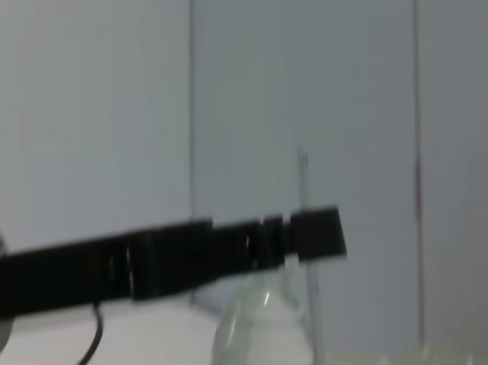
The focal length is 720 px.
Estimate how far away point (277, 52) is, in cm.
77.6
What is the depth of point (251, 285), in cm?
37.7
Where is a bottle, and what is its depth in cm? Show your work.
Location: (262, 340)
Edge pixels: (221, 322), (305, 322)
Span in pixels = 305 - 221 = 84 px
Actual span ≈ 4.4 cm
Distance = focal length · actual span / span in pixels = 720 · 4.4 / 84 = 37.7 cm
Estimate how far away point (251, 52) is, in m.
0.819
